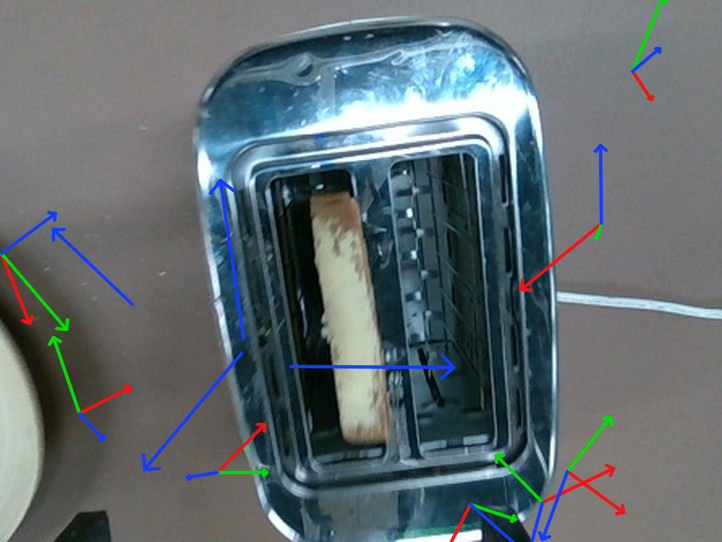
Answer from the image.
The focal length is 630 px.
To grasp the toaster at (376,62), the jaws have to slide right.
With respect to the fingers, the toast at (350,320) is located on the right.
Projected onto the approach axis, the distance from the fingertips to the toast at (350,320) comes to 8.9 cm.
